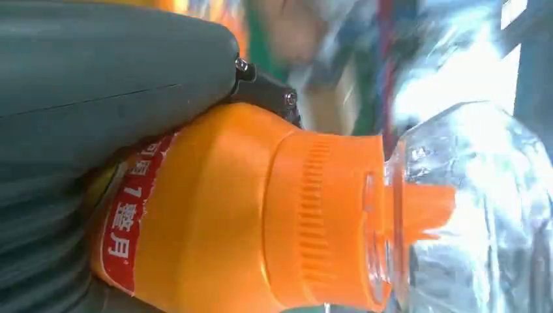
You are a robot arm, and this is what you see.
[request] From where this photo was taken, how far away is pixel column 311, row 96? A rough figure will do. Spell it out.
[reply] Ninety-two centimetres
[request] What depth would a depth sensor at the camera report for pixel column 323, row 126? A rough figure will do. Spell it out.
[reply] Ninety-six centimetres
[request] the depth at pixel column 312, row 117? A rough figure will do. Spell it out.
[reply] Ninety-five centimetres
